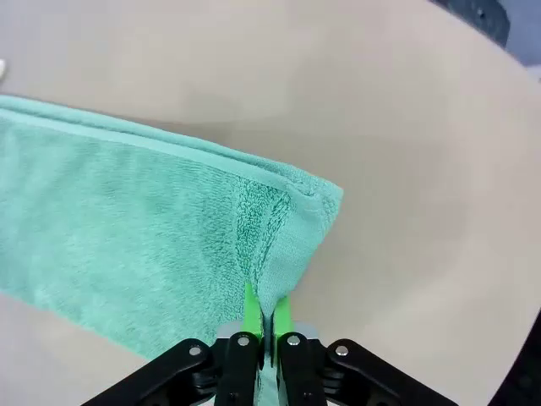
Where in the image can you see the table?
(406,169)

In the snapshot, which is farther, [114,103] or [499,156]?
[499,156]

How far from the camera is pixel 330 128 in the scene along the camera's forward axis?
8.36 inches

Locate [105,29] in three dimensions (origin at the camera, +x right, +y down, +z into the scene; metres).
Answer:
(-0.125, -0.135, 0.177)

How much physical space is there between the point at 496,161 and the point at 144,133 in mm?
302

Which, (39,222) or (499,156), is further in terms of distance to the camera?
(499,156)

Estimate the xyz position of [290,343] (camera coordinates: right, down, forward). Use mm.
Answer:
(6, 45, 96)

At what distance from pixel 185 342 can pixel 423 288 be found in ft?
0.768

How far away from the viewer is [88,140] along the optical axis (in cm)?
17.5

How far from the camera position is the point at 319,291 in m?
0.240

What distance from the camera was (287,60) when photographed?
0.198m

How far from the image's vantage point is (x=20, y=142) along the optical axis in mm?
172

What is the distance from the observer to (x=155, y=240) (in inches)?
7.52

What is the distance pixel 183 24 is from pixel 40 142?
13.4cm

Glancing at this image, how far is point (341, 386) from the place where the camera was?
0.088 m

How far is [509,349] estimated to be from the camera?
301mm

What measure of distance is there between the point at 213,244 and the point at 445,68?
232 millimetres
